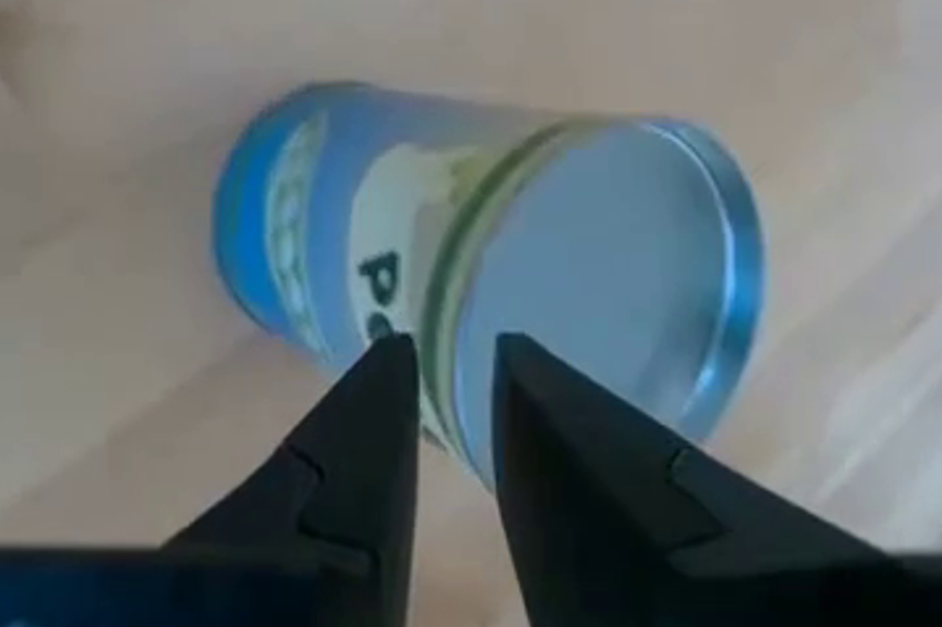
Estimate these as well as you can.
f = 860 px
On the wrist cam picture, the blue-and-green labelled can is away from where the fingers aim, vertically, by 0.3 inches up.
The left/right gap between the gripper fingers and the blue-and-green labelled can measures 0.4 inches right.
